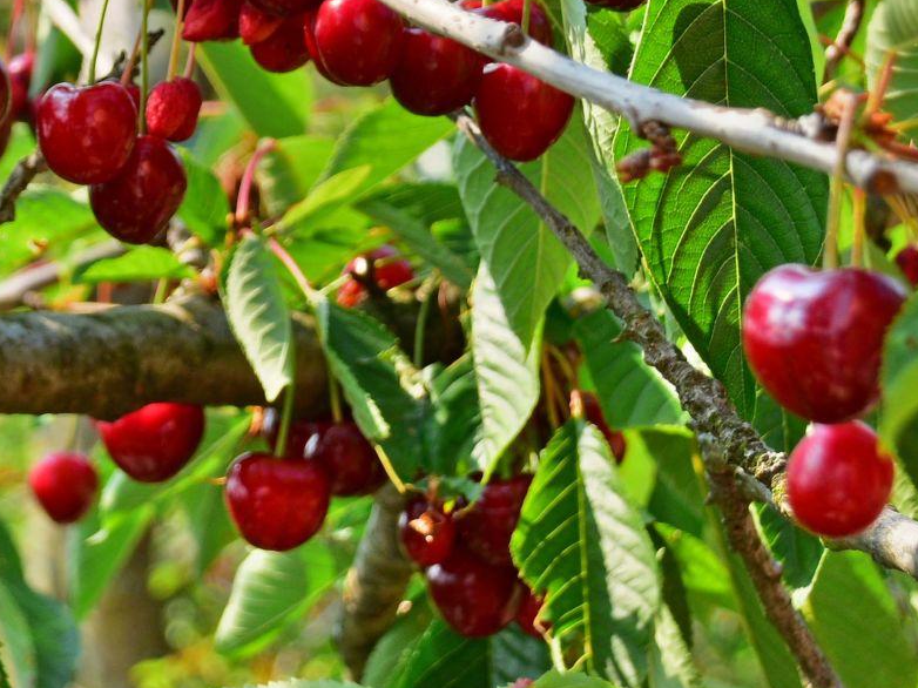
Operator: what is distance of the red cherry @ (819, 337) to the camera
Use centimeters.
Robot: 36.4 centimeters from the camera.
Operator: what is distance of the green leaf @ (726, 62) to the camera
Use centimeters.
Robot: 45.9 centimeters from the camera.
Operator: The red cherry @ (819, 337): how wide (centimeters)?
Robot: It's about 2.0 centimeters across.
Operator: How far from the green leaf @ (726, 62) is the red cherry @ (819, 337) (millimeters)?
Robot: That's roughly 103 millimeters.
